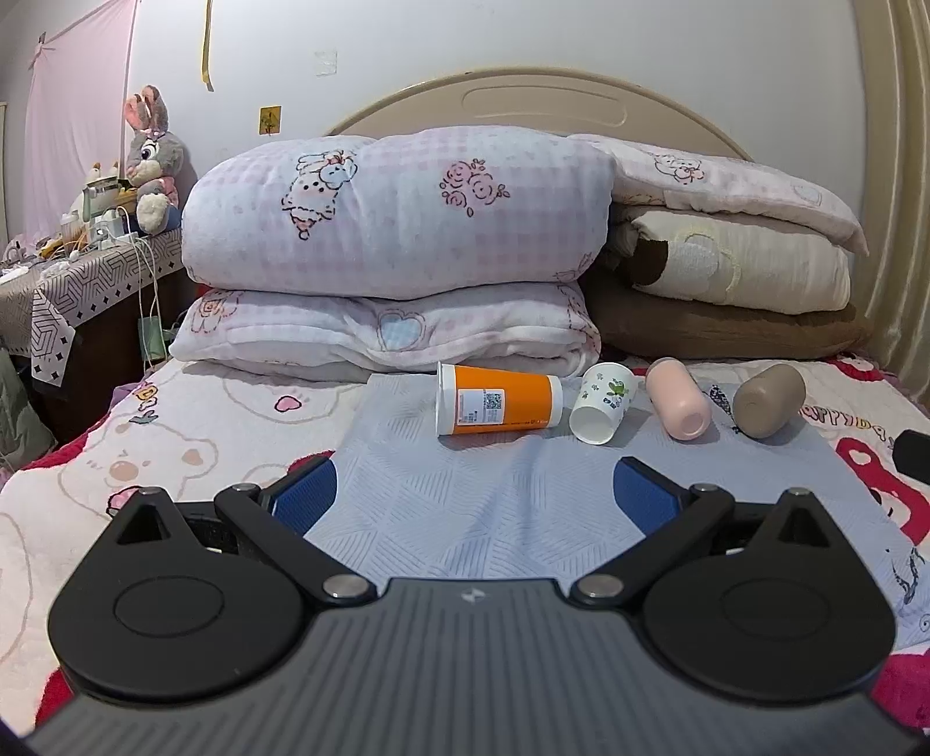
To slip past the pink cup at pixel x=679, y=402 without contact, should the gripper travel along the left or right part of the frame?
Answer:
left
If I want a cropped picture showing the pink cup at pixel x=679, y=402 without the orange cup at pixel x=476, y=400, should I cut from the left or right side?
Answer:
left
